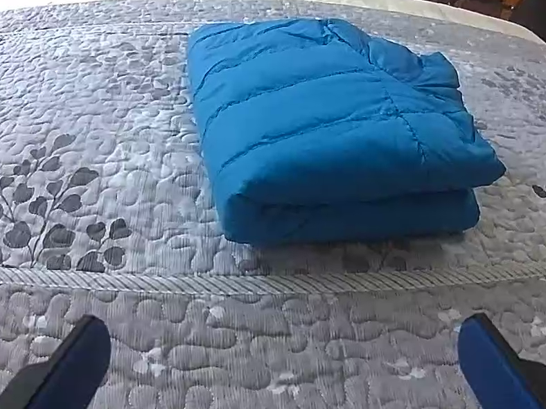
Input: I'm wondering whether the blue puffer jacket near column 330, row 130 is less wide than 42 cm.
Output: Yes.
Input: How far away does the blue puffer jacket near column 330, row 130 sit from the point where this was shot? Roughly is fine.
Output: I'd say 11 in.
